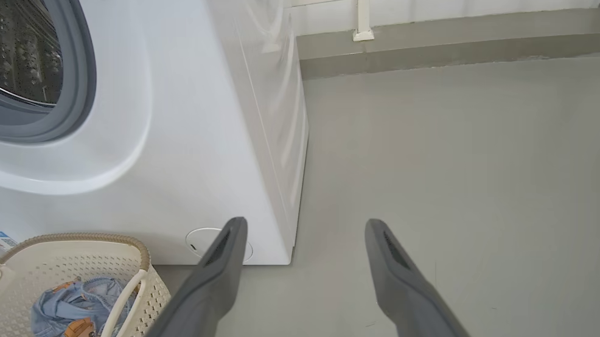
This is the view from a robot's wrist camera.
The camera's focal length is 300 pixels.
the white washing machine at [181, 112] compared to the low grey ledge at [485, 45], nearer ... white washing machine
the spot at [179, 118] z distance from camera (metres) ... 0.301
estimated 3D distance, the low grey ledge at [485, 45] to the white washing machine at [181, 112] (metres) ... 0.988
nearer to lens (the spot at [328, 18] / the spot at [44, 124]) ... spot at [44, 124]
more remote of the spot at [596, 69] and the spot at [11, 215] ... spot at [596, 69]
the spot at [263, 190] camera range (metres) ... 0.362
